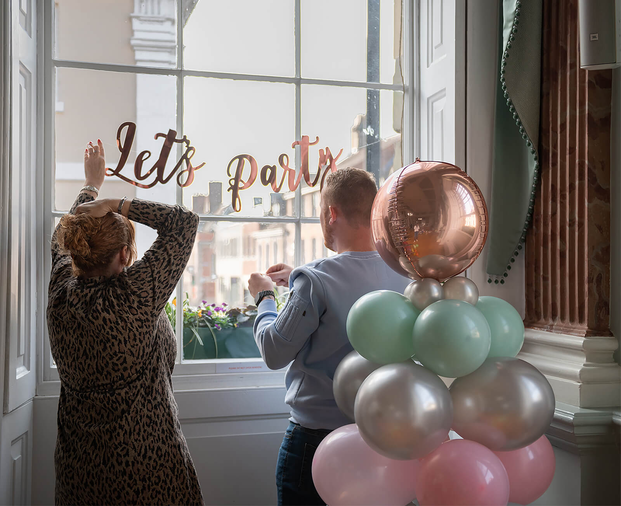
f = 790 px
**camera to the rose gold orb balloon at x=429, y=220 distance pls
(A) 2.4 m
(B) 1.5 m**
A

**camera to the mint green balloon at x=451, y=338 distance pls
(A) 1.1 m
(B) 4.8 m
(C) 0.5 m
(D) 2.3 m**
D

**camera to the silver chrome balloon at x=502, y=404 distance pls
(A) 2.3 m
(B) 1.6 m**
A

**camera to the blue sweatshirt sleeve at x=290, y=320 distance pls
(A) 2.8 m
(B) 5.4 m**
A

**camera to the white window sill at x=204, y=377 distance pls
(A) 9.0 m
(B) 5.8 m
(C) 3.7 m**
C

